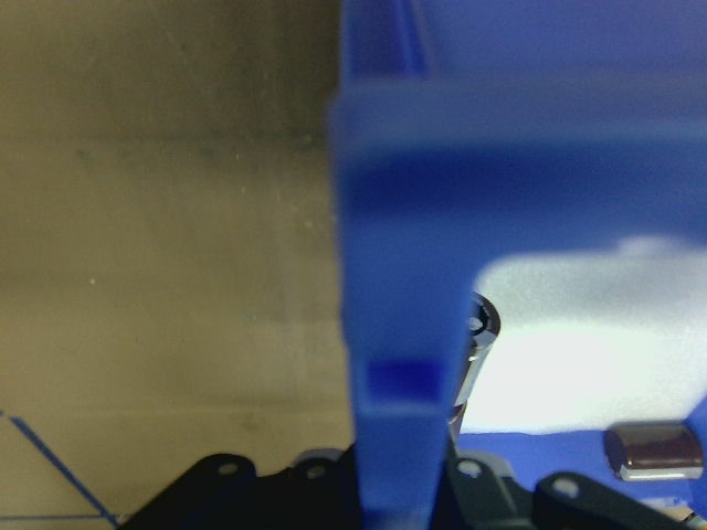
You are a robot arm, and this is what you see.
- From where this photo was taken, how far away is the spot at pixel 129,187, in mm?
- Roughly 253 mm.
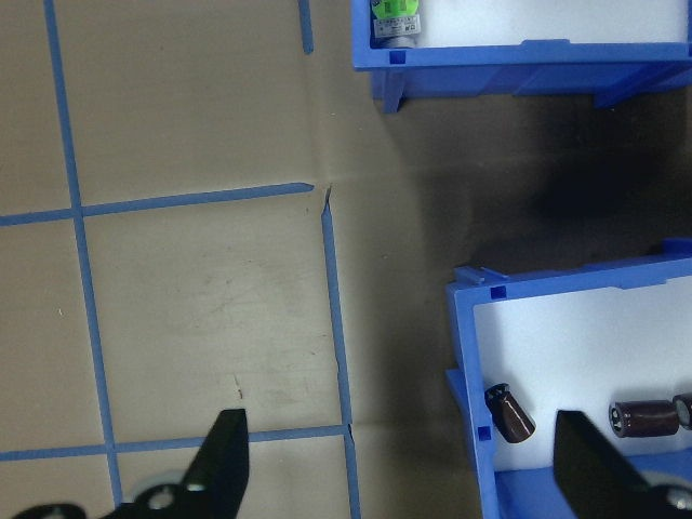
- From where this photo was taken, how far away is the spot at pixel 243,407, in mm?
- Roughly 492 mm.
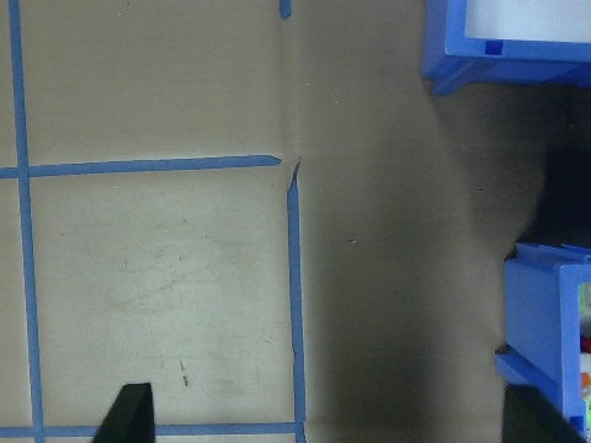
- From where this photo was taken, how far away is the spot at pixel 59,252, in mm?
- Roughly 507 mm.
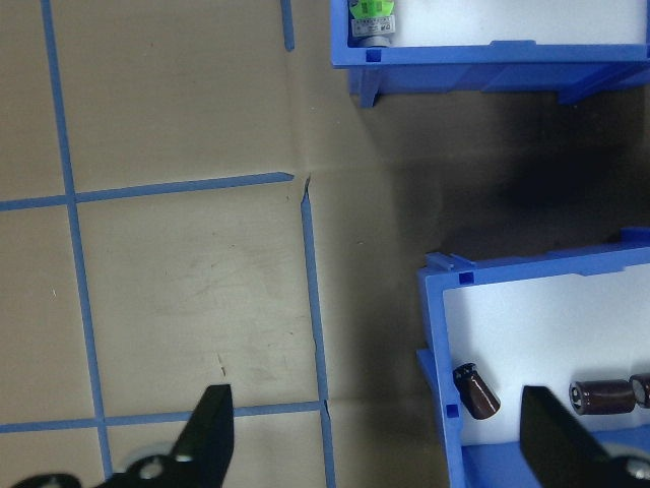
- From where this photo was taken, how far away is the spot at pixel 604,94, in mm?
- Roughly 451 mm.
